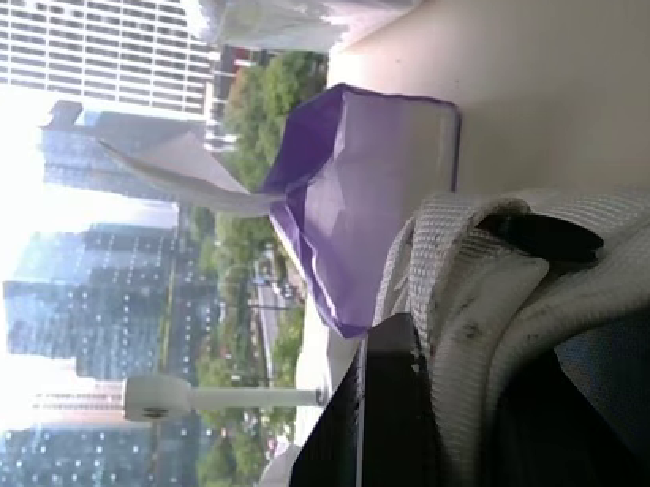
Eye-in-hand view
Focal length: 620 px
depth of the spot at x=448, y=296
7.8cm
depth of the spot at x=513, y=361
6.6cm
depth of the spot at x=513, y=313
7.0cm
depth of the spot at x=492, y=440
6.3cm
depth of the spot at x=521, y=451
5.8cm
